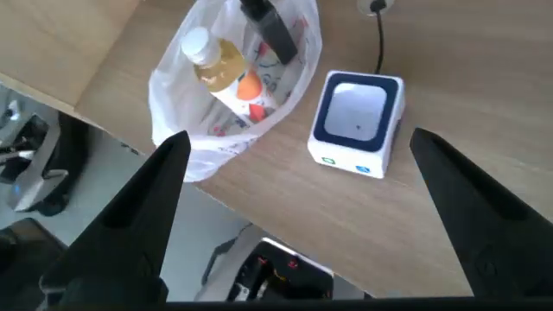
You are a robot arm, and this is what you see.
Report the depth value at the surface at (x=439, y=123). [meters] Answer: ~0.355m
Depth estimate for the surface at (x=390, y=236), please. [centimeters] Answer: ~33.3cm
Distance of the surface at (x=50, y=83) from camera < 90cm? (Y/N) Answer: Y
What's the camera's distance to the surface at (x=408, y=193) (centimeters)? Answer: ~34.1cm
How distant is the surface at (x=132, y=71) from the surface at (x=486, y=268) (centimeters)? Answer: ~71.3cm
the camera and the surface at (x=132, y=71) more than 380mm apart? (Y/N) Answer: Y
